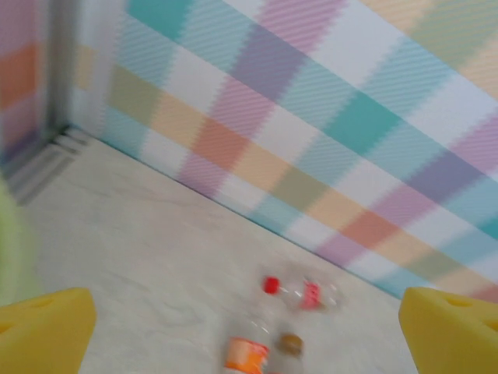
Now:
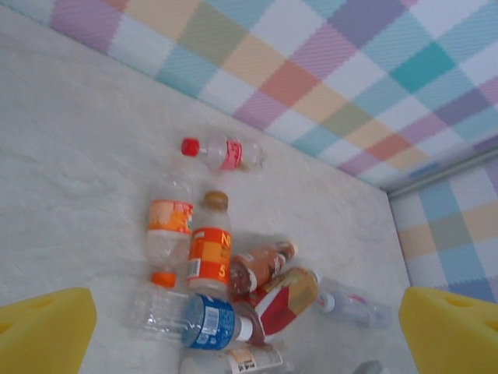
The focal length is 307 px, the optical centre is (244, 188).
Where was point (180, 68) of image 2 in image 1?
[269, 212]
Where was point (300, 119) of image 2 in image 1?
[382, 260]
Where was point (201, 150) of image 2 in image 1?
[281, 289]
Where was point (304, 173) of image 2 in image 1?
[387, 317]
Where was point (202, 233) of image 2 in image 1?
out of view
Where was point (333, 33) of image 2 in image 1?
[411, 191]
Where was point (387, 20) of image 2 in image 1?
[465, 183]
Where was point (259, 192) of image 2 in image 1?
[336, 335]
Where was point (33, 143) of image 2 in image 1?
[148, 274]
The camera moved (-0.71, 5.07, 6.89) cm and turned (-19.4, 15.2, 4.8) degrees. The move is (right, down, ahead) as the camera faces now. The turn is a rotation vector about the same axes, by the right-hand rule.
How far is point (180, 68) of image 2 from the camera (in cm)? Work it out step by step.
Match in image 1: (269, 212)
Lens distortion: small
With the camera's turn undone = (269, 212) rotated by (19.4, -15.2, -4.8) degrees = (183, 106)
Parallax in y = 106 - 68 = 38 px
Pixels from centre = 106 - 188 = -82 px
Depth = (focal length * move down - pixels from centre * move ahead) / parallax = (307 * 5.07 - (-82) * 6.89) / 38 = (1556.49 - (-564.98)) / 38 = 2121.47 / 38 = 55.8 cm
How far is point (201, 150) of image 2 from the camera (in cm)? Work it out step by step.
Match in image 1: (281, 289)
Lens distortion: small
With the camera's turn undone = (281, 289) rotated by (19.4, -15.2, -4.8) degrees = (202, 181)
Parallax in y = 181 - 150 = 31 px
Pixels from centre = 181 - 188 = -7 px
Depth = (focal length * move down - pixels from centre * move ahead) / parallax = (307 * 5.07 - (-7) * 6.89) / 31 = (1556.49 - (-48.23)) / 31 = 1604.72 / 31 = 51.8 cm
